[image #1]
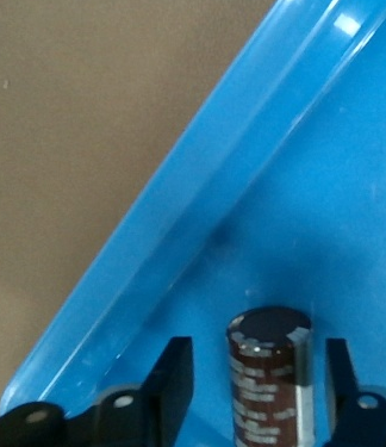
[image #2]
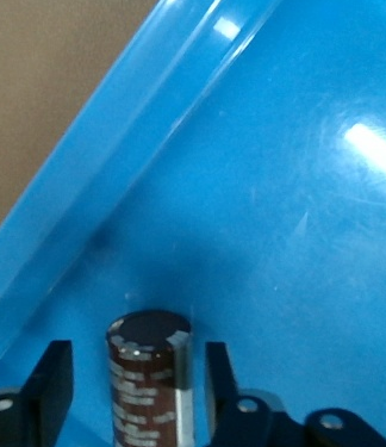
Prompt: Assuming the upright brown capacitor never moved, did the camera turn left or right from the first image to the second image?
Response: Right.

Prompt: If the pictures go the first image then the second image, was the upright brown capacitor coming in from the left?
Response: No.

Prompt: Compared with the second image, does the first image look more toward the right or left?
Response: Left.

